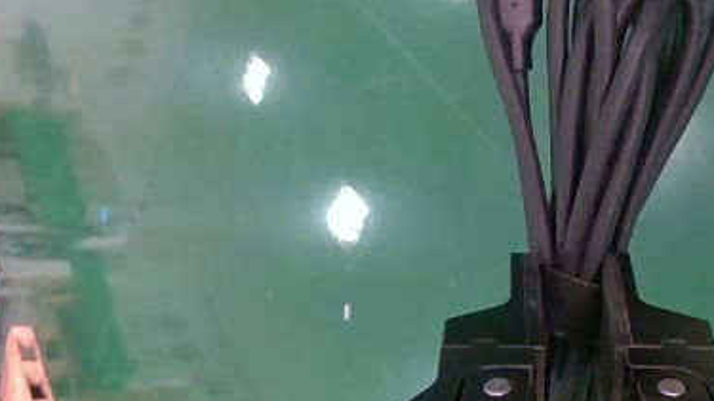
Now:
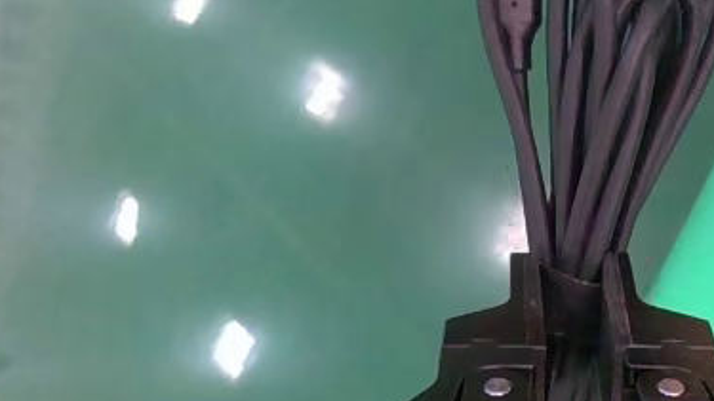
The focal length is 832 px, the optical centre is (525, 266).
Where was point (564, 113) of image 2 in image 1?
on the gripper
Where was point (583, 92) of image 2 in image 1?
on the gripper
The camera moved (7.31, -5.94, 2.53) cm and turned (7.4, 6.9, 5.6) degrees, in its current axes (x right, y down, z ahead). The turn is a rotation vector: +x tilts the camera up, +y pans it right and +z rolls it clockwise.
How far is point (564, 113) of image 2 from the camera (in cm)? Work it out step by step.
Match in image 1: it moves with the camera, so can't triangulate
Depth by eye: about 15.5 cm
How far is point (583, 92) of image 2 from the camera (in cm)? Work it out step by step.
Match in image 1: it moves with the camera, so can't triangulate
Depth by eye: about 15.4 cm
